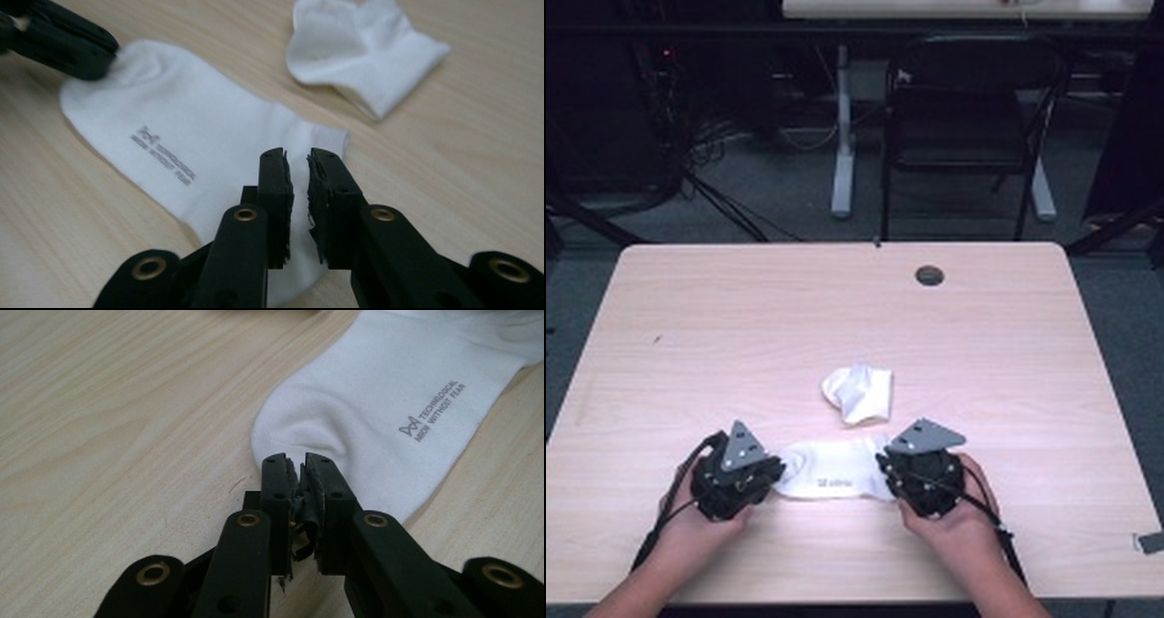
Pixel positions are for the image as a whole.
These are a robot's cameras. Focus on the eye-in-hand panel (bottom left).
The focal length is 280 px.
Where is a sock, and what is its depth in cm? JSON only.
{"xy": [385, 392], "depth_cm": 12.2}
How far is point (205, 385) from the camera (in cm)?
14.6
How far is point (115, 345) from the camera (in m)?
0.165
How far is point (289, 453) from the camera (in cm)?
10.6
